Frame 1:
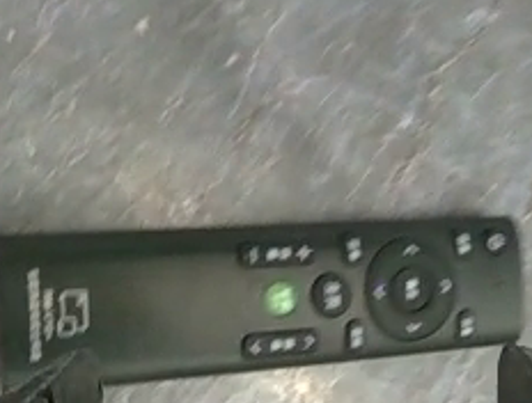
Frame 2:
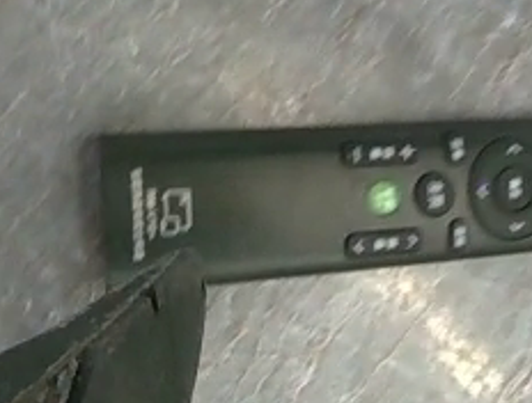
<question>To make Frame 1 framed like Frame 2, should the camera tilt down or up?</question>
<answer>down</answer>
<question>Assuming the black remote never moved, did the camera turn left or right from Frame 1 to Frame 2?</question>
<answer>left</answer>
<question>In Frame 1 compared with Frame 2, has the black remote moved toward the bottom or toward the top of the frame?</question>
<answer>toward the bottom</answer>
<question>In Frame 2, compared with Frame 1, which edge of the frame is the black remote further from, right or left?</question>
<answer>left</answer>
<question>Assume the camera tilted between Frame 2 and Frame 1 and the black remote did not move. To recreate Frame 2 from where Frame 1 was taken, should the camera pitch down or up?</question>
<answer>down</answer>
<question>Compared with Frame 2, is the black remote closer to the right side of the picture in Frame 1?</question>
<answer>no</answer>
